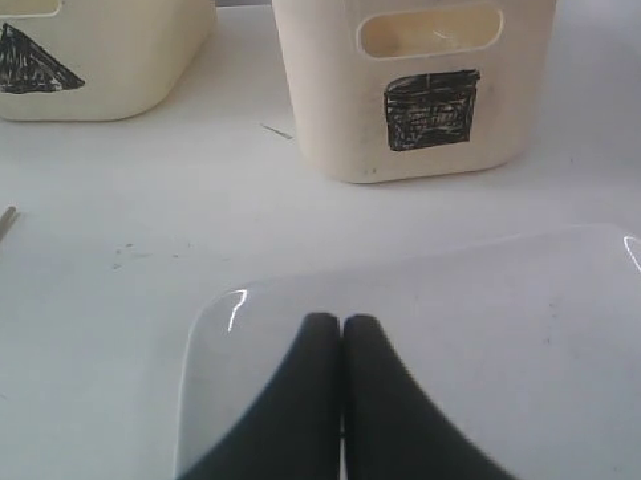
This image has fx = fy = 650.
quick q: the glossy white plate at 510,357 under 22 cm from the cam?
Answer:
nope
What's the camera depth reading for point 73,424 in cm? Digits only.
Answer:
32.0
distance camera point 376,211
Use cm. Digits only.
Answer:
42.0
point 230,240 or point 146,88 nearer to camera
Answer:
point 230,240
